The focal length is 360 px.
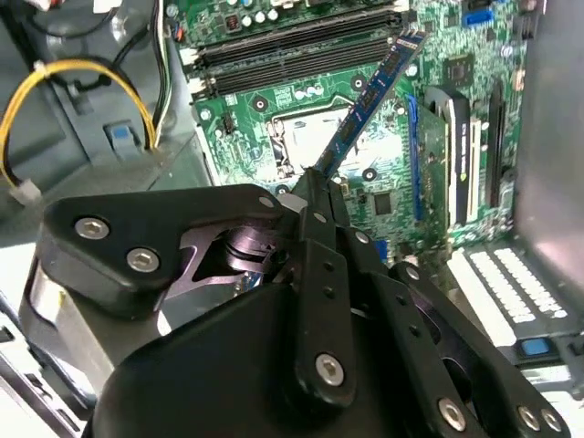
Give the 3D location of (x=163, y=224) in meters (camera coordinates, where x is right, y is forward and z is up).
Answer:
(-0.029, 0.084, -0.002)

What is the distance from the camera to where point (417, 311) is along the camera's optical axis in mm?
92

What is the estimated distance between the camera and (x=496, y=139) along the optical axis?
275 mm

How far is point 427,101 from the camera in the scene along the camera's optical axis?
0.247 metres

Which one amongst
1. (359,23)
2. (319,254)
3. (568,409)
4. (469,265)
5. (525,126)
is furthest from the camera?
(469,265)

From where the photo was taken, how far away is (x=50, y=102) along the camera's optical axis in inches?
10.95

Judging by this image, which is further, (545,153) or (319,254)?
(545,153)

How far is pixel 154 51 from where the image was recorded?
0.256m

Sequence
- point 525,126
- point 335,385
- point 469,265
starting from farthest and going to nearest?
1. point 469,265
2. point 525,126
3. point 335,385

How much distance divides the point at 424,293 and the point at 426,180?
0.175m

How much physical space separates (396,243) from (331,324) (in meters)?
0.278

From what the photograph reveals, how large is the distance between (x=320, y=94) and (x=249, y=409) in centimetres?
24.8

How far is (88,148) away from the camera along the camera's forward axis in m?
0.306

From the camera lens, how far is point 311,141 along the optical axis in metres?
0.284

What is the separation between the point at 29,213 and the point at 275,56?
18.6 cm

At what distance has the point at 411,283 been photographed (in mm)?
114

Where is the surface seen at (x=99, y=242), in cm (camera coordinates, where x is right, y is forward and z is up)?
(-3.8, 7.0, -0.5)

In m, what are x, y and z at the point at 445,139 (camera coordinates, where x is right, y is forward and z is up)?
(0.092, 0.214, 0.046)

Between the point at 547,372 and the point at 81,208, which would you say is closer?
the point at 81,208

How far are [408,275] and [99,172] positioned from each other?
23.0 centimetres

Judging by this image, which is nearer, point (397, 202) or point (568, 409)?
point (568, 409)

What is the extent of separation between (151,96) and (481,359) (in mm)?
281

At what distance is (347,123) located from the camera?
0.566 feet
